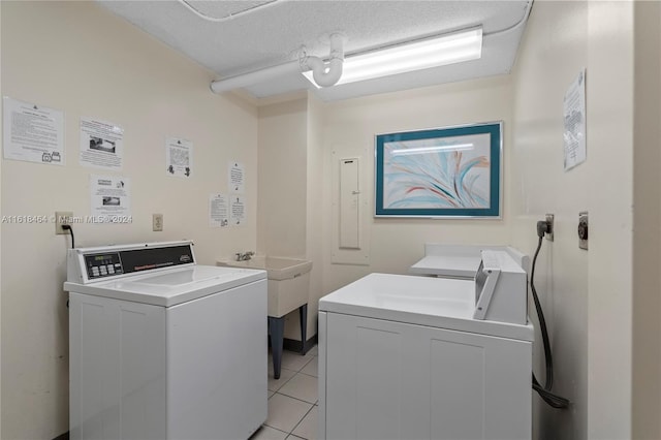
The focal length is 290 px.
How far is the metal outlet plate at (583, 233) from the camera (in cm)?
87.7
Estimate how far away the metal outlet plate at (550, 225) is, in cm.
126.3
